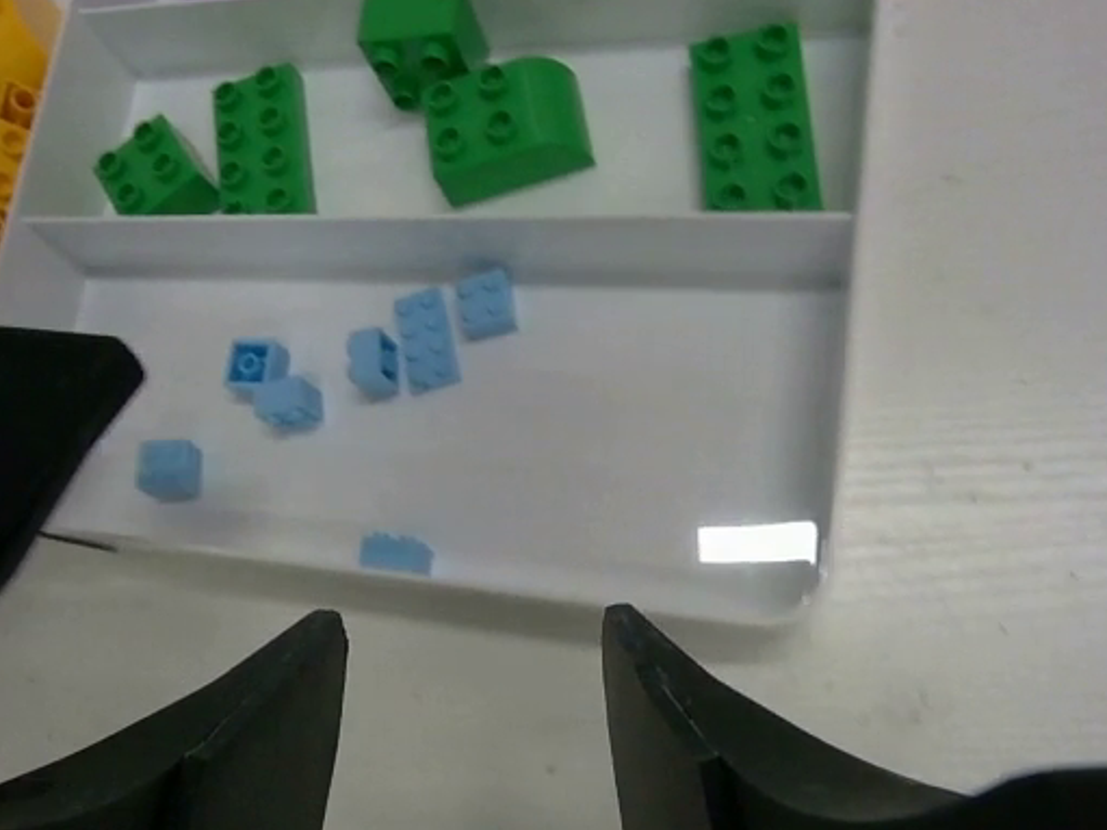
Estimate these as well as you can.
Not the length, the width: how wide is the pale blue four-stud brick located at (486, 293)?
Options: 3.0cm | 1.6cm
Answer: 1.6cm
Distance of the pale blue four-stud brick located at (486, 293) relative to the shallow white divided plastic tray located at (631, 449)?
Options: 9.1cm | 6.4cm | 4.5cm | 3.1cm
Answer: 6.4cm
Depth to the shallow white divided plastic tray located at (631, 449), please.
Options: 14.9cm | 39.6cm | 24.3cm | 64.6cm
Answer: 24.3cm
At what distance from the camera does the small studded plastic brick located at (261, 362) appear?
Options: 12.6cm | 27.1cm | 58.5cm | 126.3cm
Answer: 27.1cm
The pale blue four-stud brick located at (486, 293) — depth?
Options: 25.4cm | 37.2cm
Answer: 25.4cm
